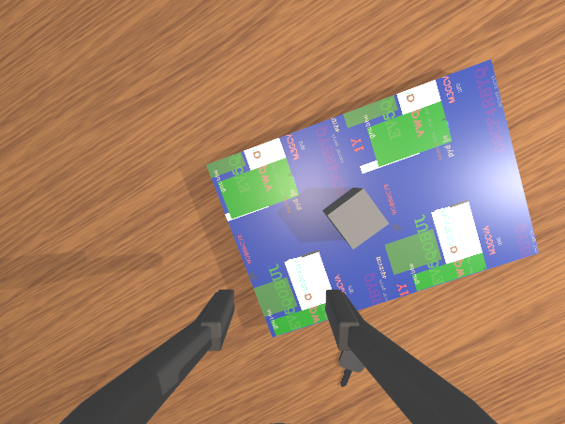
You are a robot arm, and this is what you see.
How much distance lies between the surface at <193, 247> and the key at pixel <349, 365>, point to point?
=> around 18.4 centimeters
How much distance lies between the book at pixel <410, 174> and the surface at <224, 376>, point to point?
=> around 25.3 centimeters
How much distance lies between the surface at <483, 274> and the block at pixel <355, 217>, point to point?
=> around 15.4 centimeters
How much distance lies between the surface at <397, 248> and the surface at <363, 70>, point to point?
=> around 14.9 centimeters
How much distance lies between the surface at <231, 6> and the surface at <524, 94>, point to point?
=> around 25.2 centimeters
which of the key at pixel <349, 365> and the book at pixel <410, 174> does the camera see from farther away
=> the key
